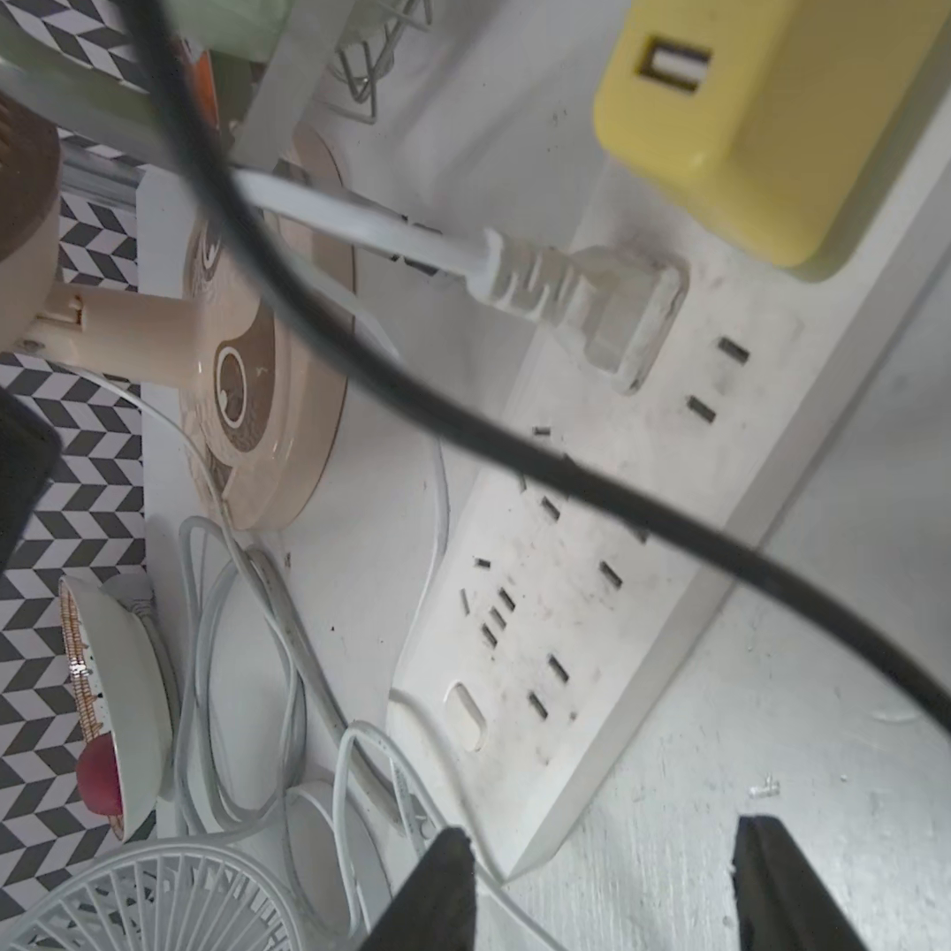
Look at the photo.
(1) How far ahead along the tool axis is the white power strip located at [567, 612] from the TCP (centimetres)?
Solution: 5.7 cm
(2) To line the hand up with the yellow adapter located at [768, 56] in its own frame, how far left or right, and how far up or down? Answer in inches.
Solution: right 0.9 in, up 3.9 in
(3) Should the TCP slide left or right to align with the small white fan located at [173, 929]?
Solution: left
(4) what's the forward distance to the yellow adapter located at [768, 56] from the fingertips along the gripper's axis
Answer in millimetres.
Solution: 24 mm
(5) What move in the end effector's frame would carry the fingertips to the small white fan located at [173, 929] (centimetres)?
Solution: left 15.8 cm, down 17.6 cm, forward 8.4 cm
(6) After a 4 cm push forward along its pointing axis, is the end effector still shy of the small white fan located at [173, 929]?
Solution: yes
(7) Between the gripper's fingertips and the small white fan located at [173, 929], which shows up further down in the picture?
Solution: the small white fan located at [173, 929]
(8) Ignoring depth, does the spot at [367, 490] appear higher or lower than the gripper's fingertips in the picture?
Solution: higher
